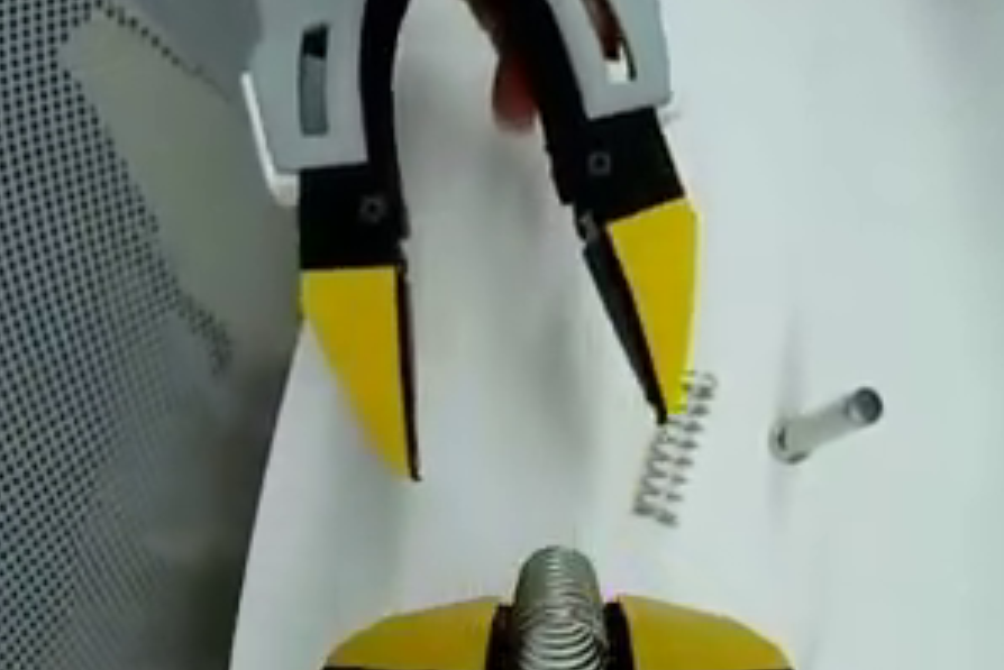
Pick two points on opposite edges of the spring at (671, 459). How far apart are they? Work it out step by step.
True size ≈ 5.5 cm
Edges: (653, 518), (699, 370)
Size in pixels = √((699 - 653)² + (518 - 370)²) = 155 px
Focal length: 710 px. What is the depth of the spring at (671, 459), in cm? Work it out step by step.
Distance from the camera = focal length · true size / size in pixels = 710 · 5.5 / 155 = 25.2 cm
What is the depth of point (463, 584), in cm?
21.7
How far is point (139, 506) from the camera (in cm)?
23.0
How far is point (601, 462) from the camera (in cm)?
23.5
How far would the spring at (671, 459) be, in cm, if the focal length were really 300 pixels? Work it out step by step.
Distance from the camera = focal length · true size / size in pixels = 300 · 5.5 / 155 = 10.6 cm
